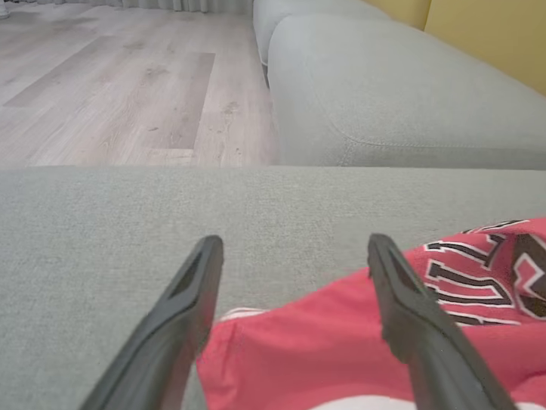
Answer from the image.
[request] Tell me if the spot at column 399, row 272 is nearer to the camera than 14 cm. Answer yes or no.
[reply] Yes.
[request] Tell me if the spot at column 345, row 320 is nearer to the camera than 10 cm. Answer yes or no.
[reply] No.
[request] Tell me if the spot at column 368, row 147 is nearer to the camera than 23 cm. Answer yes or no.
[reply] No.
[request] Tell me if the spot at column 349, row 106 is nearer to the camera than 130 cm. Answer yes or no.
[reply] Yes.
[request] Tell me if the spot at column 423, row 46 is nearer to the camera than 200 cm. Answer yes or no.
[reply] Yes.
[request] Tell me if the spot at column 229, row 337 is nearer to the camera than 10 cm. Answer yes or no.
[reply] No.
